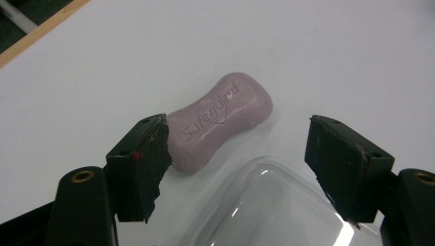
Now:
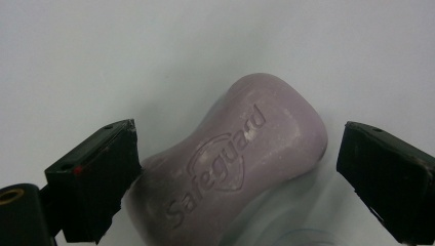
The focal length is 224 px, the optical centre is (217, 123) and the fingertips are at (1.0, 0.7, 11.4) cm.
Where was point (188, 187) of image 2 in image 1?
[195, 121]
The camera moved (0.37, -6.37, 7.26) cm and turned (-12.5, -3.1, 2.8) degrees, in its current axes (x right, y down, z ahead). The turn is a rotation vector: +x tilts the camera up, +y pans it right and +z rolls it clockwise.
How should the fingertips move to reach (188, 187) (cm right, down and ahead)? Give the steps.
In image 1: (195, 121)
Lens distortion: small
Corrected for the turn = (195, 121) rotated by (12.5, 3.1, -2.8) degrees = (206, 72)
Parallax in y = 72 - 187 = -115 px
Pixels from centre = 72 - 123 = -51 px
Depth = (focal length × move down - pixels from centre × move ahead) / parallax = (224 × (-6.37) - (-51) × 7.26) / (-115) = (-1426.88 - (-370.26)) / (-115) = -1056.62 / (-115) = 9.2 cm
Right of the camera = (x - centre x) × depth / focal length = (188 - 217) × 9.2 / 224 = -1.2 cm
Down from the camera = (y - centre y) × depth / focal length = (187 - 123) × 9.2 / 224 = 2.6 cm
Offset = (right, down, depth) - fingertips = (-1.2, 2.6, 9.2) - (1.0, 0.7, 11.4) = (-2.2, 1.9, -2.2) cm
Would the fingertips close on that exact spot? maybe
